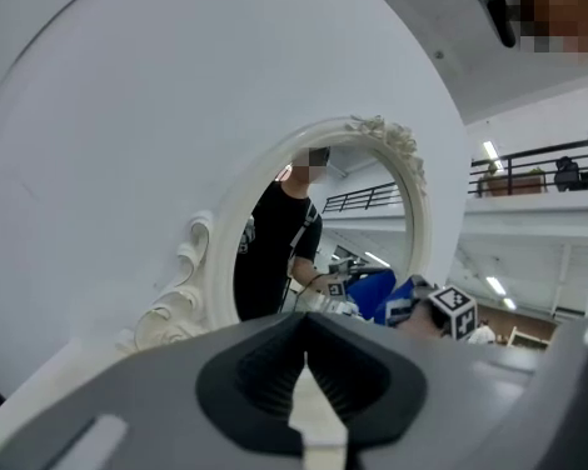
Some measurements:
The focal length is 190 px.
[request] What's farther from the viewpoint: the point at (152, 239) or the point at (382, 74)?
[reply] the point at (382, 74)
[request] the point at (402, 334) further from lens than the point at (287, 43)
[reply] nope
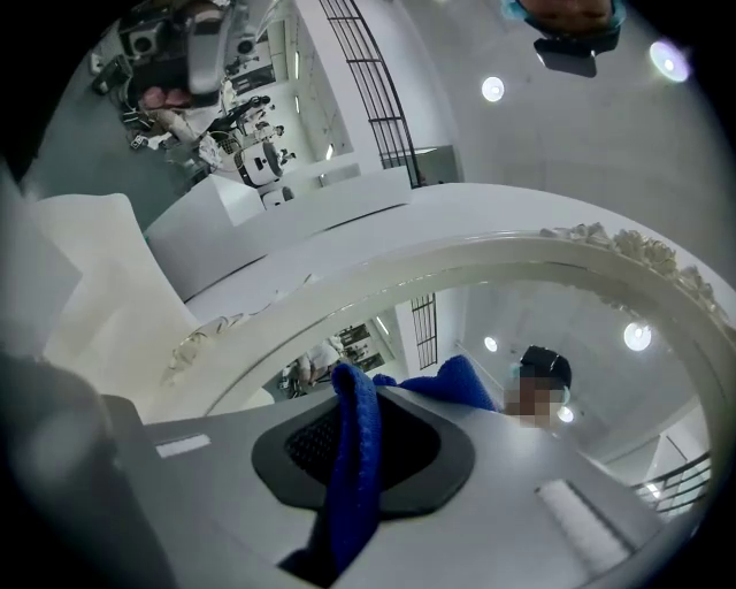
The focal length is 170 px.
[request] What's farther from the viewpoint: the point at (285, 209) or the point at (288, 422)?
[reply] the point at (285, 209)
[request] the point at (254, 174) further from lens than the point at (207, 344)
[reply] yep
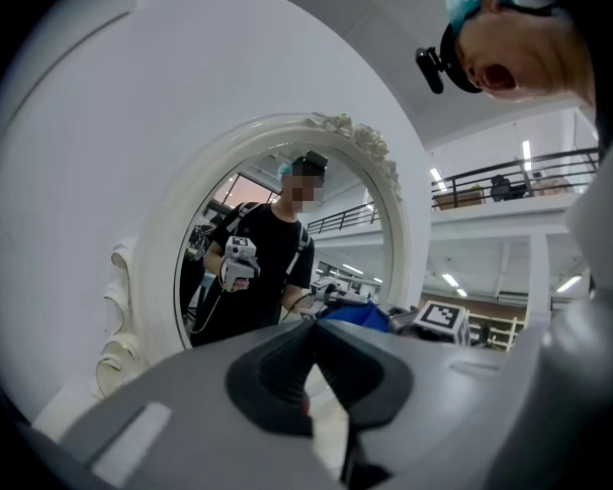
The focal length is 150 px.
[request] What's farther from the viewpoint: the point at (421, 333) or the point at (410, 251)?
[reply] the point at (410, 251)
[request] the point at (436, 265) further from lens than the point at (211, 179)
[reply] yep
